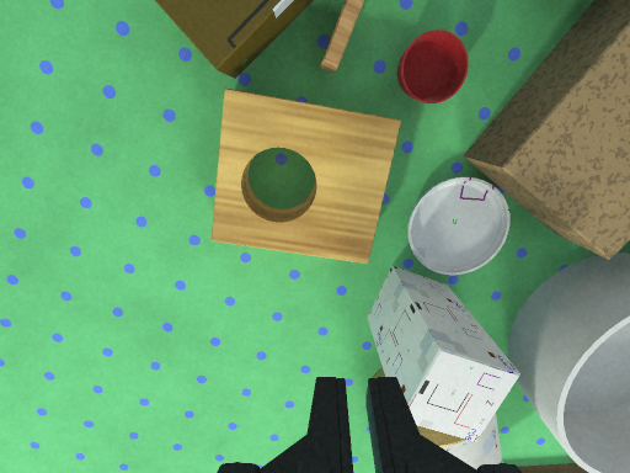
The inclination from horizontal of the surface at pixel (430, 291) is 90°.
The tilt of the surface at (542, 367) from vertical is 1°.
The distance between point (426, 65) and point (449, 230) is 10cm.
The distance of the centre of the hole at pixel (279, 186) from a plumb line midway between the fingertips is 4cm.
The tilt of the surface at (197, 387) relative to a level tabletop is 0°.
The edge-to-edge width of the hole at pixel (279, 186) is 4cm.
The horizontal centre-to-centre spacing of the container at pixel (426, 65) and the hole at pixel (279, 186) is 10cm.
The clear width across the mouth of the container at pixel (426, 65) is 3cm.
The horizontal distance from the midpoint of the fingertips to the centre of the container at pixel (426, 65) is 10cm.
